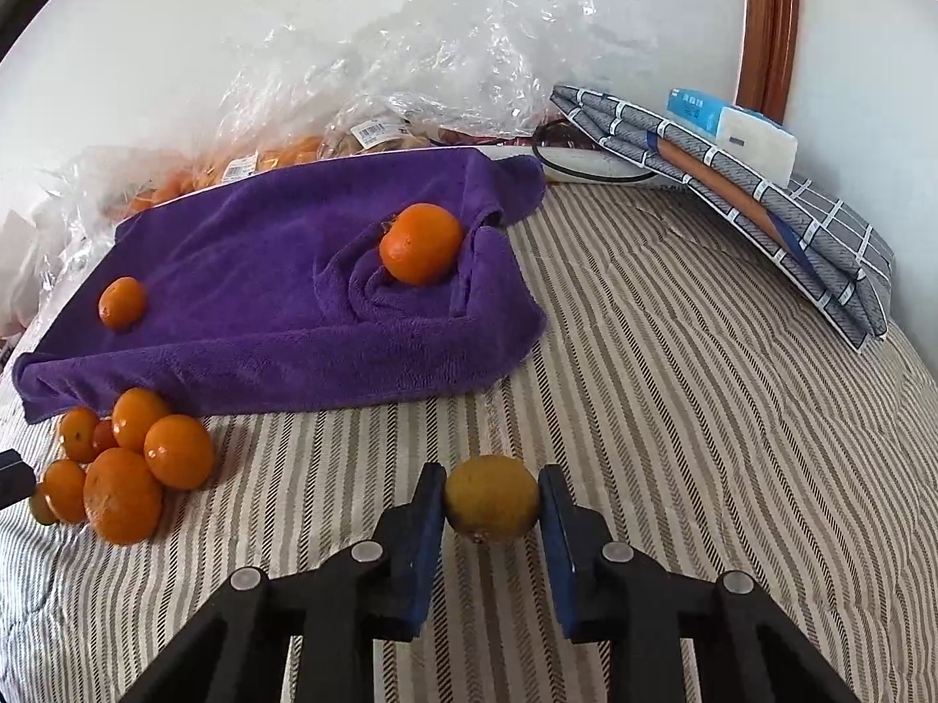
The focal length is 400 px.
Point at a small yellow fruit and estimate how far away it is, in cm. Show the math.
Pixel: (492, 499)
Edge pixels: (444, 497), (539, 497)
Span in the image = 539 - 444 = 95 px
True span ≈ 2.5 cm
Distance from the camera = focal length × true span / span in the image = 400 × 2.5 / 95 = 10.5 cm
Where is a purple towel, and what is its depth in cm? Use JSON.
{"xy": [275, 322], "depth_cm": 19.2}
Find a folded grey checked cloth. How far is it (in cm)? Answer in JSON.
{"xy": [779, 223], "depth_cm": 19.7}
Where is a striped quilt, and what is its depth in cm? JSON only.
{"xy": [681, 420], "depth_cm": 15.5}
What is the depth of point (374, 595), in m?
0.066
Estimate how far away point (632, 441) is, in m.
0.150
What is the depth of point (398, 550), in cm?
7.6
